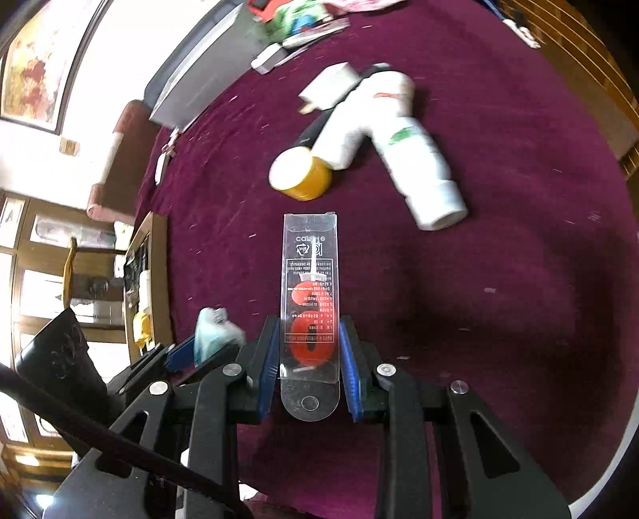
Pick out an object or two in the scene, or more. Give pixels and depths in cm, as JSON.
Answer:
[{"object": "round bench", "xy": [519, 279], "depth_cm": 11.1}, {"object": "white carton", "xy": [331, 86], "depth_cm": 18.7}]

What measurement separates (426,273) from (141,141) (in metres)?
1.906

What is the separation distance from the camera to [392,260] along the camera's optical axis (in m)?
0.166

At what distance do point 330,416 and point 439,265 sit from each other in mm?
144

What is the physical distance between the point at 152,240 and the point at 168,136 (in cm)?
39.1

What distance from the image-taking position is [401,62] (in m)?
0.175

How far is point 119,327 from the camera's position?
2.745ft

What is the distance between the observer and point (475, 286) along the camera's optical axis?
0.423ft

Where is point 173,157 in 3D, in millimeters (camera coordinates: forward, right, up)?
(477, -316, 248)

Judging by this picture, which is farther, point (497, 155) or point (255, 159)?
point (255, 159)

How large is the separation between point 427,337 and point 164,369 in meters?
0.202

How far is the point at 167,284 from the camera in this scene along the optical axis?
0.374 metres

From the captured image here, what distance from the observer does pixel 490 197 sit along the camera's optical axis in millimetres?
127

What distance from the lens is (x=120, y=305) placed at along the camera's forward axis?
2.576 m

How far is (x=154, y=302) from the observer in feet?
1.110

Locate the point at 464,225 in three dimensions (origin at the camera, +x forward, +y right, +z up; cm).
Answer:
(13.8, 10.3, 2.5)

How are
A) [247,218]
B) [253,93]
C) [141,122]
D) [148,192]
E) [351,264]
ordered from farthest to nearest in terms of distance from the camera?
[141,122] > [148,192] > [253,93] > [247,218] > [351,264]

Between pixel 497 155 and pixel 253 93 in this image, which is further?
pixel 253 93
